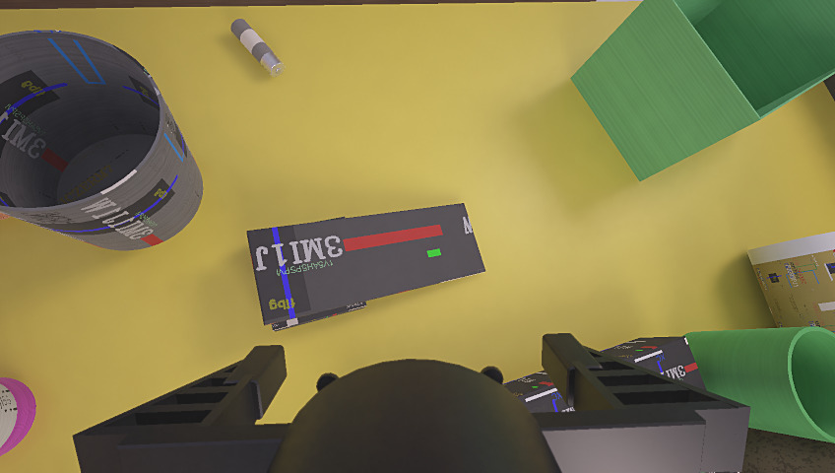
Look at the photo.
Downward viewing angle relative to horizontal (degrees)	68 deg
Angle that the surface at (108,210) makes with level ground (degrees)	87 deg
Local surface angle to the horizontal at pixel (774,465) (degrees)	87 deg
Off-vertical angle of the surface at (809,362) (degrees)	0 deg
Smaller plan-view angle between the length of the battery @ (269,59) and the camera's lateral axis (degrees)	47 deg
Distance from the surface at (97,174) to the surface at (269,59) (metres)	0.147 metres
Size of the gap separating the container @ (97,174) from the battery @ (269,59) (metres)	0.089 metres
